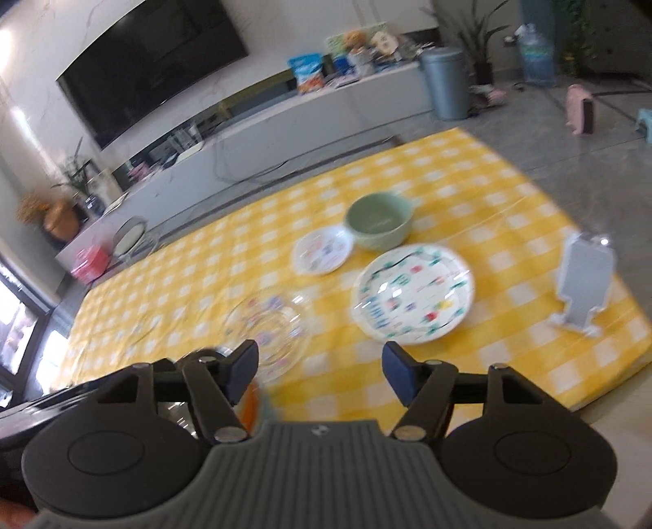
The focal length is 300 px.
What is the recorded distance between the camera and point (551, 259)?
307 millimetres

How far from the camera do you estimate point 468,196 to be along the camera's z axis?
0.432m

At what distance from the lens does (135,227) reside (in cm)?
151.1

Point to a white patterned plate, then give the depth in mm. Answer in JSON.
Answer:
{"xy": [414, 293], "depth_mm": 355}

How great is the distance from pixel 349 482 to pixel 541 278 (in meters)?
0.367

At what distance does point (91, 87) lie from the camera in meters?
1.239

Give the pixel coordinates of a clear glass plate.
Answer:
(267,326)

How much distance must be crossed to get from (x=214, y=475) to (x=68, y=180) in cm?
255.8

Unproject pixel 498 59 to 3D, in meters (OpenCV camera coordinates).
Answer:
(1.241, -1.511, 1.470)

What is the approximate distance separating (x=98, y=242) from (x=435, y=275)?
7.923 feet

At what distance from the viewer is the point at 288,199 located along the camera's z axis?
0.616 metres

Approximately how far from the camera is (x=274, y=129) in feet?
5.137

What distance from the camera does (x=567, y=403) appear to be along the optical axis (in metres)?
0.205

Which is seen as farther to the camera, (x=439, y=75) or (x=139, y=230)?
(x=139, y=230)

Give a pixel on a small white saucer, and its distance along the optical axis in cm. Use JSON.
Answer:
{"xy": [324, 250], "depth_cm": 46.6}

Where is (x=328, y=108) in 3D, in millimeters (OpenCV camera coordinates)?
(39, -917, 1515)

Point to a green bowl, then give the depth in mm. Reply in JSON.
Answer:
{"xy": [379, 220], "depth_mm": 442}

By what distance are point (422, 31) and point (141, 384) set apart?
2.133m

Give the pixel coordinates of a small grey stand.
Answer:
(585, 281)

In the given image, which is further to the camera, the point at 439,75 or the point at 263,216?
the point at 439,75

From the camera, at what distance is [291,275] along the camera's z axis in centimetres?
46.2

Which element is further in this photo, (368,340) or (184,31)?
(184,31)
